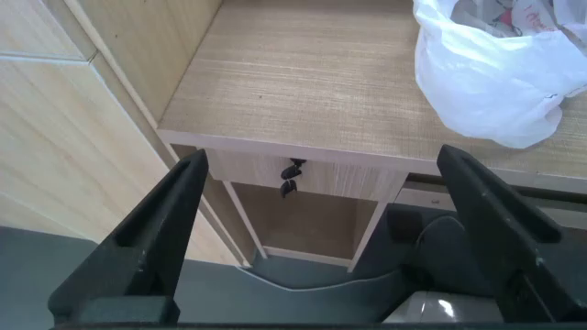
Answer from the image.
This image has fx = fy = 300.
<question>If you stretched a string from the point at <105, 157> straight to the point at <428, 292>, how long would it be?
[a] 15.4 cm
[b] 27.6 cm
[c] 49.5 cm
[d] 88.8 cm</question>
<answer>d</answer>
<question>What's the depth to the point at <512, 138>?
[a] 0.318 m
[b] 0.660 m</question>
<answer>a</answer>
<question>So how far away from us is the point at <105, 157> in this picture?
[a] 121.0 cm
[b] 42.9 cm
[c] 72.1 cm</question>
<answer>b</answer>
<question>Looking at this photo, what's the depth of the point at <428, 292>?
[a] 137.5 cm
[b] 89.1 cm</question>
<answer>b</answer>
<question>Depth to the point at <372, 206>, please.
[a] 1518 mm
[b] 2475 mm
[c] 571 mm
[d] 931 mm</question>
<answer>c</answer>
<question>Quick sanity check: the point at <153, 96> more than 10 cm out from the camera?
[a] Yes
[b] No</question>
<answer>a</answer>
